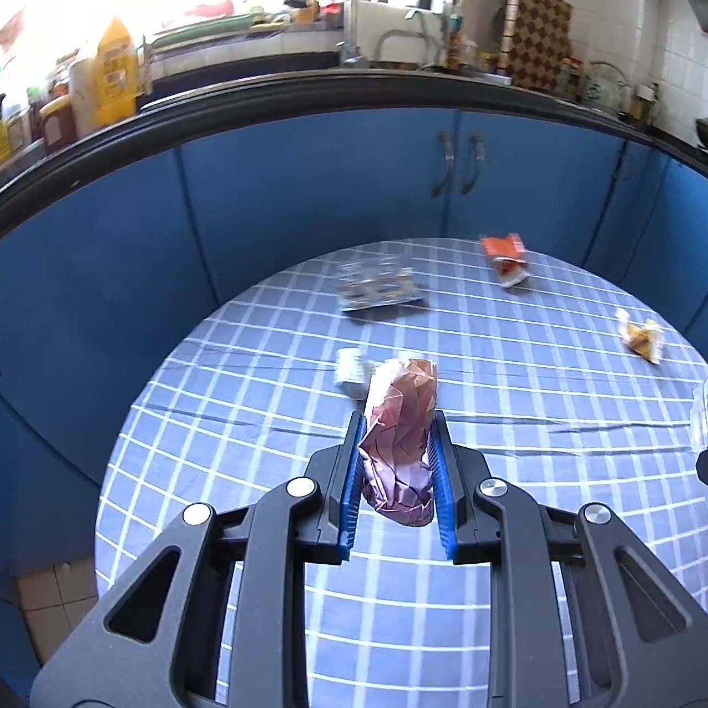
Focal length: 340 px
[request] Say the depth of the pink paper wrapper.
(A) 2.3 centimeters
(B) 4.7 centimeters
(C) 9.5 centimeters
[reply] (C) 9.5 centimeters
[request] What width must the gripper clear to close on the pink paper wrapper, in cm?
[reply] 1.9 centimeters
